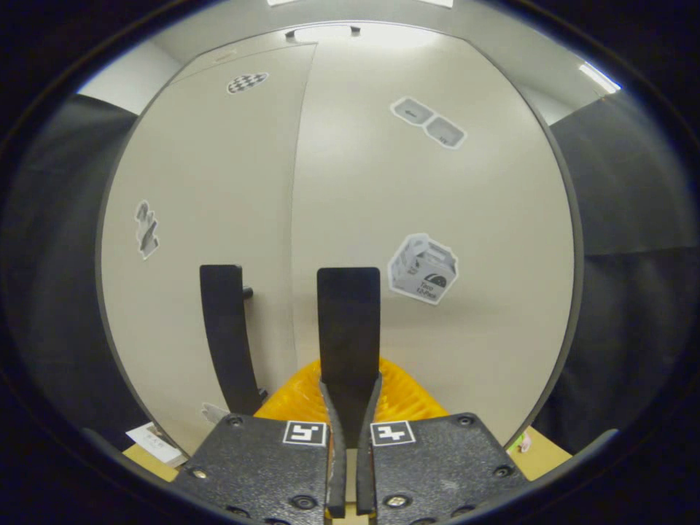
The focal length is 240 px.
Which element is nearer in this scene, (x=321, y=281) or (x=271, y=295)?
(x=321, y=281)

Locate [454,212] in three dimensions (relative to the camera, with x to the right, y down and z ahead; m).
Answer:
(0.068, -0.037, 0.139)

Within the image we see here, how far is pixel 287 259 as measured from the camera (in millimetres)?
143

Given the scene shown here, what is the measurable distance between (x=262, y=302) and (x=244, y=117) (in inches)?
6.79

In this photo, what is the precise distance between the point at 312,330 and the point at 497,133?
228mm

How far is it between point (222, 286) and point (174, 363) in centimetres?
13.6

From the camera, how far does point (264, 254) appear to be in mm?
144

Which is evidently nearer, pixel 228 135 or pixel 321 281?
pixel 321 281

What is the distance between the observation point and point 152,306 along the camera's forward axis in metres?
0.153

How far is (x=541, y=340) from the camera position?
138mm

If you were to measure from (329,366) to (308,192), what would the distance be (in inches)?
4.51

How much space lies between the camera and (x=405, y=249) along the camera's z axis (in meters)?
0.139

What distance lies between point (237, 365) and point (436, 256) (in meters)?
0.143

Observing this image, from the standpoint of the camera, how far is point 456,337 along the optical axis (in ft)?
0.454

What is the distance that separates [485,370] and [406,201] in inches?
6.00

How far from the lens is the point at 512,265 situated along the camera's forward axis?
0.454ft

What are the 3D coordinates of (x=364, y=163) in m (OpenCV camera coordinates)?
(0.010, -0.073, 0.140)

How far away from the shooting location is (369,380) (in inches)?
3.91

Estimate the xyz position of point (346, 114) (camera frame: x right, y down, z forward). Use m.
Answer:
(-0.002, -0.125, 0.141)

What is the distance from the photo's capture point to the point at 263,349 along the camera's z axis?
14.5 centimetres
